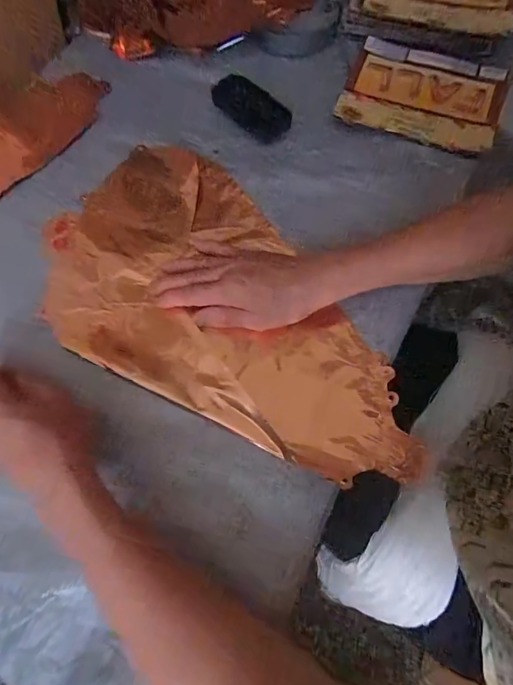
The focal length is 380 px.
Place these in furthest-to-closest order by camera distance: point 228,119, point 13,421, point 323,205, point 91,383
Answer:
point 228,119
point 323,205
point 91,383
point 13,421

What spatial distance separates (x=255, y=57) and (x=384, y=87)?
0.613 feet

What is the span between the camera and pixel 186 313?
39.0cm

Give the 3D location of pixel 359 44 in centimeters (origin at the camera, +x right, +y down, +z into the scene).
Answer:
(14.2, -41.0, 52.7)

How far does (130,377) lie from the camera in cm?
36.9

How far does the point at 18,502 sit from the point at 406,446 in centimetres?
34.1

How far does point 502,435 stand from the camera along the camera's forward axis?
387 millimetres

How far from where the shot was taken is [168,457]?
0.34 meters

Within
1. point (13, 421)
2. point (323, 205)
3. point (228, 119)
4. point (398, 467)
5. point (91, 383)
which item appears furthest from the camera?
point (228, 119)

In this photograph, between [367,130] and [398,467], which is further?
[367,130]

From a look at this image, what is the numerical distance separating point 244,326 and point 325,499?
0.17 meters

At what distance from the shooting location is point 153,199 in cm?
45.3

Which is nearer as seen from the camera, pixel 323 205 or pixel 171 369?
pixel 171 369

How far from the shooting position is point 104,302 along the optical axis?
1.322 ft

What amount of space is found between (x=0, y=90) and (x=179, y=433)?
54.9 cm

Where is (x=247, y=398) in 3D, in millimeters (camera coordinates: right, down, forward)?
(-8, 52, 354)

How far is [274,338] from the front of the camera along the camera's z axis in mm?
379

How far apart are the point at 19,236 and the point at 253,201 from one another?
0.892 feet

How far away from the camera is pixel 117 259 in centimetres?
42.4

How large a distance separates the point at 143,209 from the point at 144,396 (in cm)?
22.5

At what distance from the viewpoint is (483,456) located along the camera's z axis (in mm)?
384

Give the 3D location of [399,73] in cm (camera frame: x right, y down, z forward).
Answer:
(19.1, -35.8, 51.1)

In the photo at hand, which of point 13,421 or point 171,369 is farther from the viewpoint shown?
point 171,369
